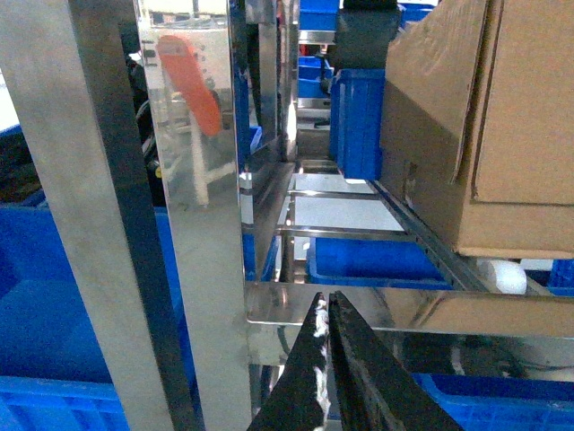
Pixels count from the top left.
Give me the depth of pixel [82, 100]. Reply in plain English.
From the viewpoint of this photo, pixel [82, 100] is 150 millimeters away.
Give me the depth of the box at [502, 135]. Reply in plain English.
From the viewpoint of this photo, the box at [502, 135] is 236 millimeters away.
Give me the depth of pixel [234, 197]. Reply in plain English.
From the viewpoint of this photo, pixel [234, 197] is 171 millimeters away.
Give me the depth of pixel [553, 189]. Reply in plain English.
From the viewpoint of this photo, pixel [553, 189] is 249 millimeters away.
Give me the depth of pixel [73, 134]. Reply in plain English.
From the viewpoint of this photo, pixel [73, 134] is 152 millimeters away.
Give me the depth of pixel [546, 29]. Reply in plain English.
From the viewpoint of this photo, pixel [546, 29] is 214 millimeters away.
